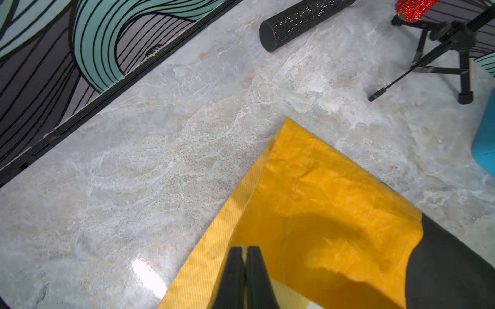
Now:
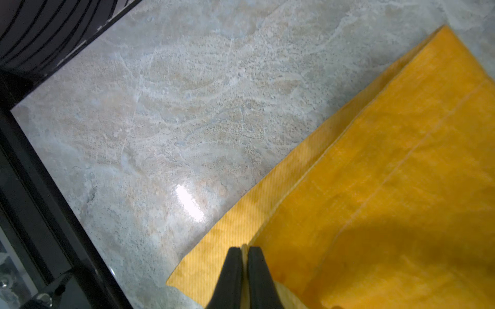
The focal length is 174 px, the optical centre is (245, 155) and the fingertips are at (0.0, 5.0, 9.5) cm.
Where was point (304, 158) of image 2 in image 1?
[233, 207]
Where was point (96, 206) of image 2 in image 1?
[47, 304]
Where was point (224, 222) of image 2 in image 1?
[180, 277]
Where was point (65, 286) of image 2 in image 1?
out of view
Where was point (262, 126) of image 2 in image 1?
[197, 192]
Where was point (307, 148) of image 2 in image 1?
[233, 200]
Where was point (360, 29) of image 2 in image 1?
[249, 119]
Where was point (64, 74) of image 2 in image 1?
[12, 186]
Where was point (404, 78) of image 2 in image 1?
[281, 140]
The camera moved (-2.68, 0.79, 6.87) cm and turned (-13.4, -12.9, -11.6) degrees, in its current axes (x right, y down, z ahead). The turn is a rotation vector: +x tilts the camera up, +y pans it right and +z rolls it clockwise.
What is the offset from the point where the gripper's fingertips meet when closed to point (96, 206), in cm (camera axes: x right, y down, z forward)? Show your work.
In image 1: (47, 304)
Lens distortion: small
Without the rotation = (47, 304) rotated by (13.4, 12.9, 11.6) degrees = (121, 200)
Parallax in x = 121 − 96 = 25 px
Pixels from centre = 121 − 245 = -124 px
Depth = (focal length × move right − pixels from centre × move ahead) / parallax = (174 × (-2.68) − (-124) × 6.87) / 25 = (-466.32 − (-851.88)) / 25 = 385.56 / 25 = 15.4 cm
Right of the camera ≈ -13.3 cm
Down from the camera ≈ 4.2 cm
From the fingertips = (right, down, depth) − fingertips = (-13.3, 4.2, 15.4) − (0.0, 5.0, 9.5) = (-13.3, -0.8, 5.9) cm
Between the fingers? no
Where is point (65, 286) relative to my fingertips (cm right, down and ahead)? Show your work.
In image 1: out of view, so can't triangulate
Estimated depth ≈ 14.9 cm
Right of the camera ≈ -15.5 cm
Down from the camera ≈ 10.6 cm
From the fingertips = (right, down, depth) − fingertips = (-15.5, 10.6, 14.9) − (0.0, 5.0, 9.5) = (-15.5, 5.6, 5.4) cm
Between the fingers? no
